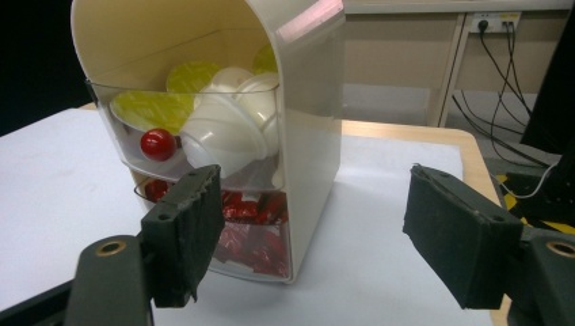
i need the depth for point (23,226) around 310 millimetres
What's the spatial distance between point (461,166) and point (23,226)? around 496 millimetres
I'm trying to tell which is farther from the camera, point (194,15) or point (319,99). point (194,15)
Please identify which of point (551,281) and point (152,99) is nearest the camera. point (551,281)
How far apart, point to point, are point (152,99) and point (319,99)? around 105 millimetres
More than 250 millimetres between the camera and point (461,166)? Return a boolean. true
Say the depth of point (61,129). around 511 millimetres
